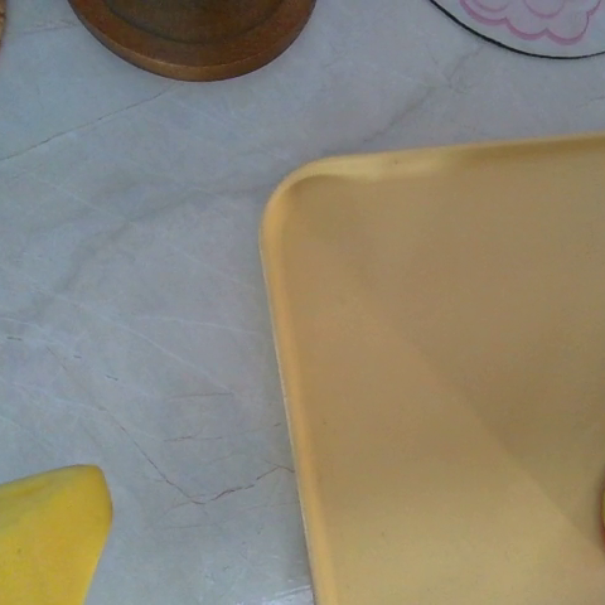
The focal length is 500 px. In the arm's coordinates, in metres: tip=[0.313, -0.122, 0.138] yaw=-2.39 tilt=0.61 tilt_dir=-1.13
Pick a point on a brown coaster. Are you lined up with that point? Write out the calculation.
Brown coaster: pixel (189, 32)
Spot straight below the gripper: (297, 424)
Gap right in the image ≈ -0.047 m
Gap up in the image ≈ 0.160 m
Image right, in the arm's axes = (cos(yaw), sin(yaw)) = (cos(-2.39), sin(-2.39)) = (-0.731, -0.683)
Image up, in the arm's axes = (-sin(yaw), cos(yaw)) = (0.683, -0.731)
Move = gap right · image right + gap up · image up = -0.047 · (-0.731, -0.683) + 0.160 · (0.683, -0.731) = (0.144, -0.085) m
New position = tip + move = (0.313, -0.122) + (0.144, -0.085) = (0.457, -0.207) m
Distance to move = √(0.144² + (-0.085)²) = 0.167 m
Lined up (within 0.02 m)? 0.167 ≥ 0.02, so no
